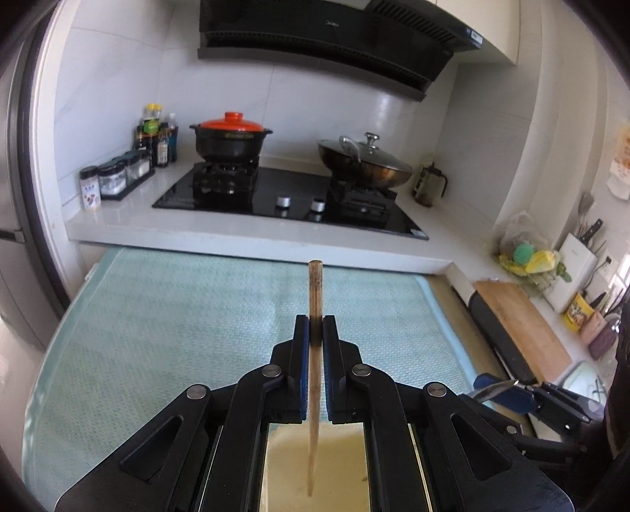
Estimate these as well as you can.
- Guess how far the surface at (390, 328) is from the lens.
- 43.0 cm
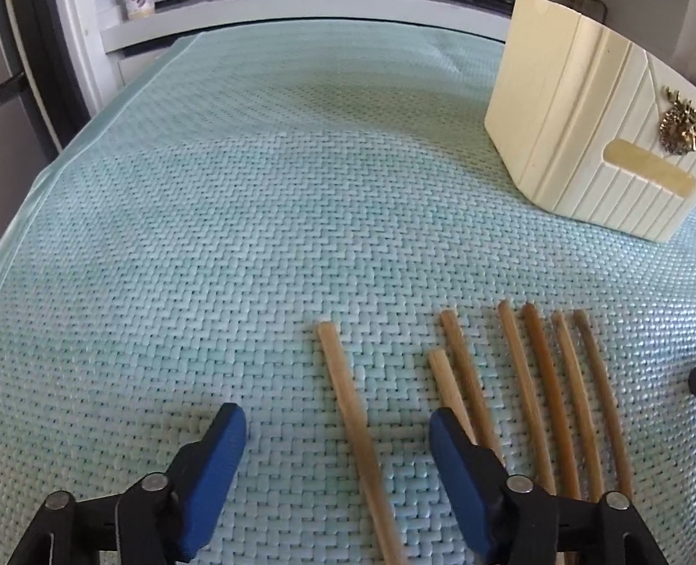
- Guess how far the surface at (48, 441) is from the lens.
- 9.9 cm
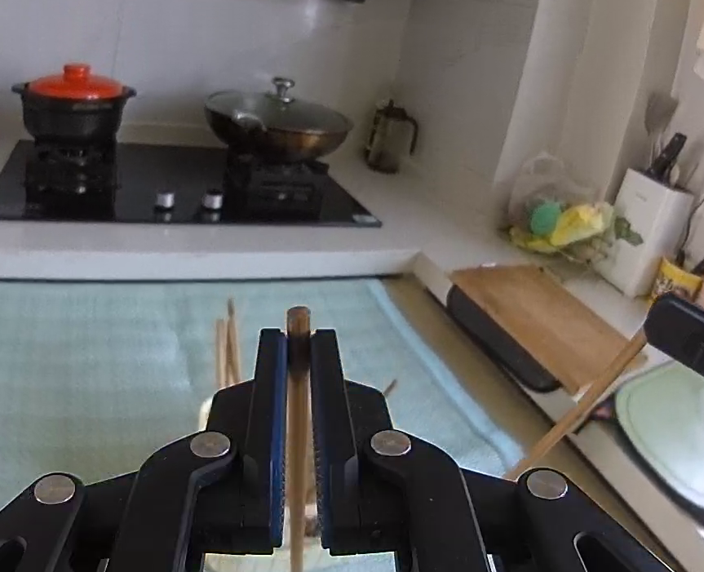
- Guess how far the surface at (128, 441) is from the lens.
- 48.9 cm
